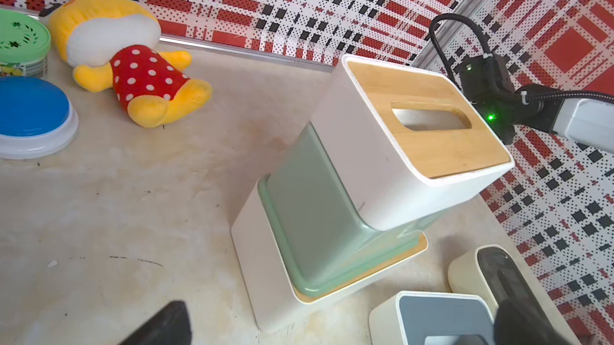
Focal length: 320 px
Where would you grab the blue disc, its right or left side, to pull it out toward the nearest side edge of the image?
Left.
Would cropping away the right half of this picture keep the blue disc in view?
Yes.
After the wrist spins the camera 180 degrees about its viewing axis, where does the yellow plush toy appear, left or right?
Right.
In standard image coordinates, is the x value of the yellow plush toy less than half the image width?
Yes.
